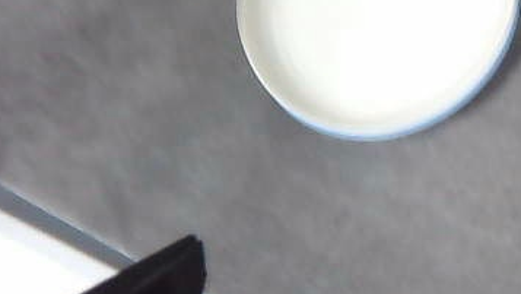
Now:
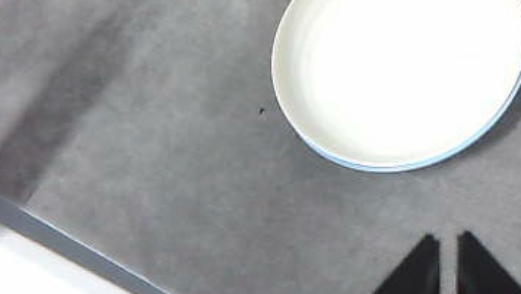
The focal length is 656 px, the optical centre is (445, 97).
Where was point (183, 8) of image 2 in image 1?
out of view
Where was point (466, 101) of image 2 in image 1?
[452, 56]
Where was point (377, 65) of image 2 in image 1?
[353, 15]
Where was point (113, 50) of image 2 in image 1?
[66, 0]
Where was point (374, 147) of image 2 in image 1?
[355, 109]
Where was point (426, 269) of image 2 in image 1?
on the gripper
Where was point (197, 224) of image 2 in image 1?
[175, 192]
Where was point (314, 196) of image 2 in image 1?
[295, 161]
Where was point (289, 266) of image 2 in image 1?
[274, 236]
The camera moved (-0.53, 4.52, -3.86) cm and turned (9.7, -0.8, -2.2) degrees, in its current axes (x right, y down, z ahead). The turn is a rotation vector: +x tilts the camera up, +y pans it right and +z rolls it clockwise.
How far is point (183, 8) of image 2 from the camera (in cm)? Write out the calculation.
Same point in image 1: out of view, so can't triangulate
Depth by eye ≈ 61.3 cm
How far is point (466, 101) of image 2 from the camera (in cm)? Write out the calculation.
Same point in image 1: (452, 56)
Lens distortion: small
Without the rotation = (452, 56) rotated by (-9.7, 0.8, 2.2) degrees = (461, 168)
Shift in y = 168 - 101 = 67 px
Pixels from centre = 168 - 97 = 71 px
Depth = (focal length × move down - pixels from centre × move ahead) / shift = (656 × 4.52 - 71 × (-3.86)) / 67 = (2965.12 - (-274.06)) / 67 = 3239.18 / 67 = 48.3 cm
